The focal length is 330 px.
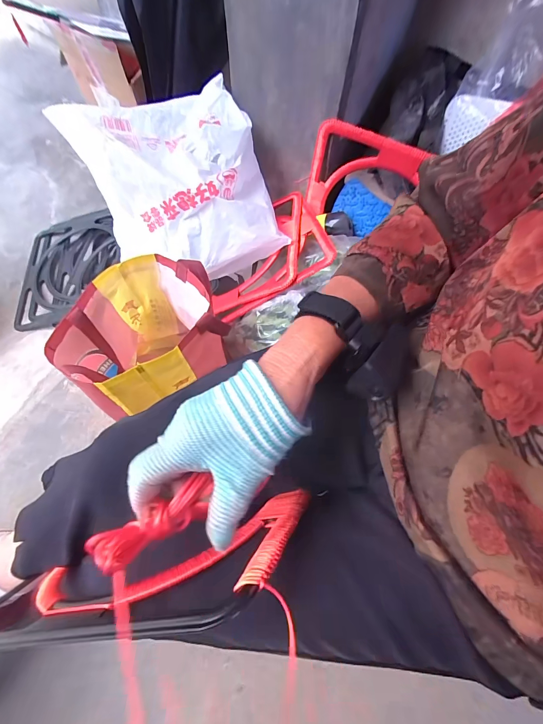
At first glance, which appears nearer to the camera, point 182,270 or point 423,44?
point 182,270

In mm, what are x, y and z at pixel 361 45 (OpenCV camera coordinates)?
(145, -508, 530)

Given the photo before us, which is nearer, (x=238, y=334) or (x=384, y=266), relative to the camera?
(x=384, y=266)

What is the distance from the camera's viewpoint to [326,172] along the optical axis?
27.50 inches

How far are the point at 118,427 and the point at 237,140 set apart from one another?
24.07 inches

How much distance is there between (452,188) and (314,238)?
46.3 cm

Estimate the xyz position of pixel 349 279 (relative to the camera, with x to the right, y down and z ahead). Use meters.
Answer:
(0.065, -0.069, 0.276)

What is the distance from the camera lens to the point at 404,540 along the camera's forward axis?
27.6cm

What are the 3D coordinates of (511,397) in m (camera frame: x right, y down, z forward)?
(0.139, 0.021, 0.192)

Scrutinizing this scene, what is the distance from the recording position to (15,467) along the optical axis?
68.8 cm

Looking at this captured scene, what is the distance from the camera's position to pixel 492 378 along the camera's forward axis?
0.200m

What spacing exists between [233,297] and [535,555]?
1.959ft

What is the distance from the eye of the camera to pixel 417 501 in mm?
261

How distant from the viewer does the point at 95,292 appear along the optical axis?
551 mm

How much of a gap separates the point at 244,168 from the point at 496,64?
0.470 m

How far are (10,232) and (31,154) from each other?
311 millimetres

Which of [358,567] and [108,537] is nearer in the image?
[108,537]

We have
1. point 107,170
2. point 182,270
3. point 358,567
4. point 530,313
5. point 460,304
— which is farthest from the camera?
point 107,170

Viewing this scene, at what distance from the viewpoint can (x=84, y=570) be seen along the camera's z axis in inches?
13.70

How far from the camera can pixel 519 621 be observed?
0.218 metres

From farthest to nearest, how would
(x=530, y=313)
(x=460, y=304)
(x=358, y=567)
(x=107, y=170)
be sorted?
(x=107, y=170) → (x=358, y=567) → (x=460, y=304) → (x=530, y=313)

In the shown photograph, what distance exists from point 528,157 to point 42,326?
37.26 inches

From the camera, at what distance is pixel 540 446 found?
0.578 feet
